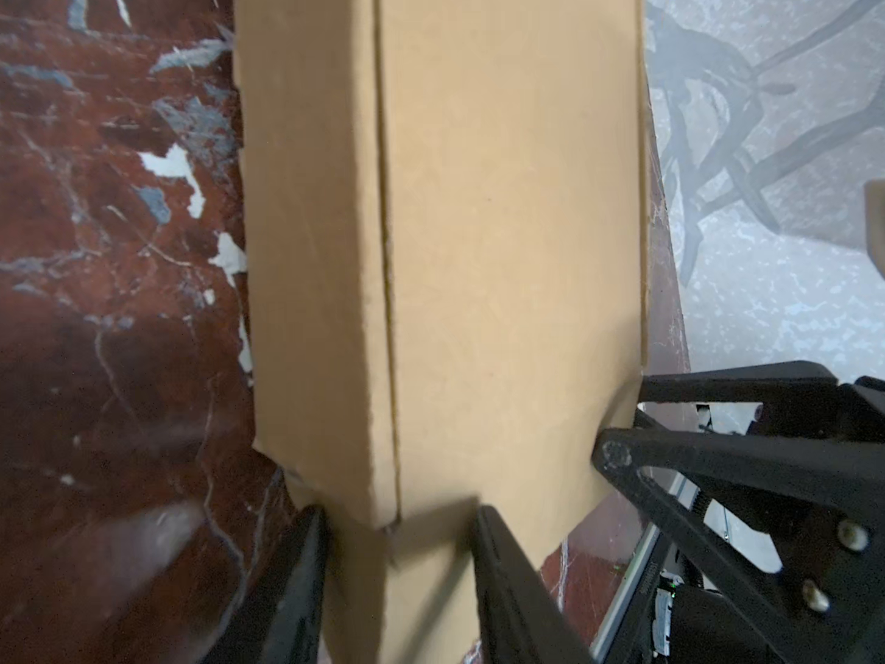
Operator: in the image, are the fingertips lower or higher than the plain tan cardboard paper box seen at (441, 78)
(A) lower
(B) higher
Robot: A
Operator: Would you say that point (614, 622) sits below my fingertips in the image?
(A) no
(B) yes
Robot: B
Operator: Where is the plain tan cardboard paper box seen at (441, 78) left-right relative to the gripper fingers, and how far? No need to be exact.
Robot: Right by 9 millimeters.
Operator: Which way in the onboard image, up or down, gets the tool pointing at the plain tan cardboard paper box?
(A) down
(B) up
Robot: B
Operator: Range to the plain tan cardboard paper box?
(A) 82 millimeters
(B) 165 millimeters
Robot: A
